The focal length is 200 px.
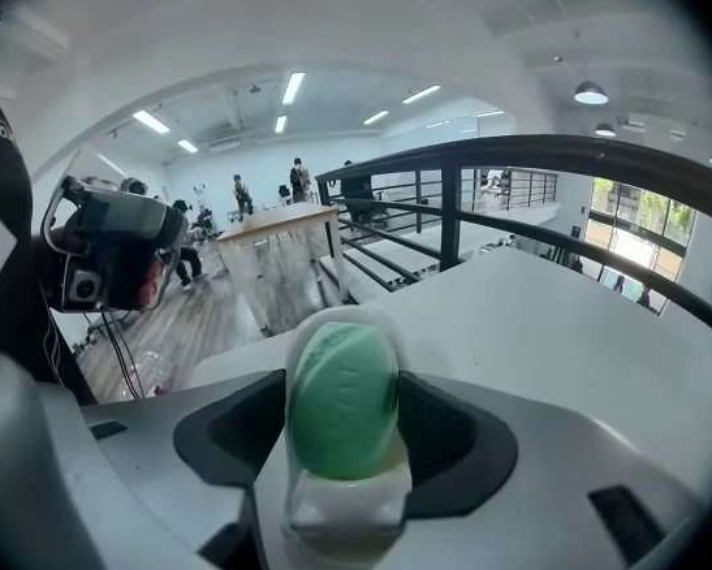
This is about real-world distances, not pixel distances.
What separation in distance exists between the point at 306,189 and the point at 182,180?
413.4 cm

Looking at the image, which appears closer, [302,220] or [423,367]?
[423,367]

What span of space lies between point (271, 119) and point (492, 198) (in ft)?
20.456

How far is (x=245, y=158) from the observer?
4.720 meters

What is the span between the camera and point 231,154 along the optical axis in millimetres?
4487

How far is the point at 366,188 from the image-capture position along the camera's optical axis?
9.308ft

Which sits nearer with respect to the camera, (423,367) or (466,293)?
(423,367)

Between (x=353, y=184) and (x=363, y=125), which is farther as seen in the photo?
(x=363, y=125)

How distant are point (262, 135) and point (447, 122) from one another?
5.323 metres

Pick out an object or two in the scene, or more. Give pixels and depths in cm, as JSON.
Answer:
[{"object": "soap", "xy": [341, 387], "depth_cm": 8.6}]

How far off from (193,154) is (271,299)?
5.915 meters

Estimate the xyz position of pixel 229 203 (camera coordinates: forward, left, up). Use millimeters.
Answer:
(5156, 3933, 2566)

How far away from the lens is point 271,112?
150.19 inches

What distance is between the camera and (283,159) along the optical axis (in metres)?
5.150

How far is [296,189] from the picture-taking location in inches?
166.04

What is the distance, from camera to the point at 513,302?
249mm

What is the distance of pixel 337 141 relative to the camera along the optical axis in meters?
5.408

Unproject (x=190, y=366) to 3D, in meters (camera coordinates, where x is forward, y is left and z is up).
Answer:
(1.227, 1.336, -0.685)
